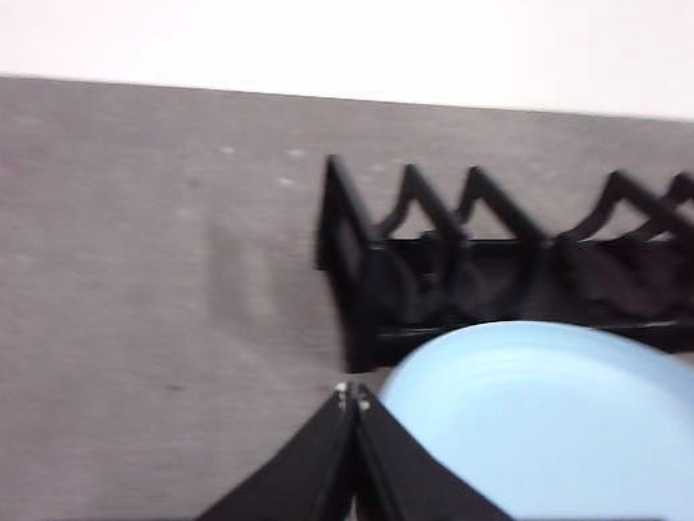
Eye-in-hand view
Q: The spot at x=181, y=345 is how far from the camera? (in millimeters)
A: 332 millimetres
Q: I want to know how far the spot at x=685, y=73 is from the camera. (in millimeters)
A: 872 millimetres
Q: how far away is the spot at x=489, y=301 from the camera in this shot
(in millimeters)
A: 345 millimetres
Q: Which is closer to the camera if you compare the spot at x=380, y=133 and the spot at x=536, y=260?
A: The spot at x=536, y=260
Q: What's the distance from my viewpoint to the spot at x=183, y=157? (in millimeters)
A: 562 millimetres
Q: Tell me how far it is between the spot at x=380, y=133 and the spot at x=685, y=73. (in millimeters)
A: 494 millimetres
Q: Camera distance of the spot at x=187, y=297? (in millimeters)
A: 372 millimetres
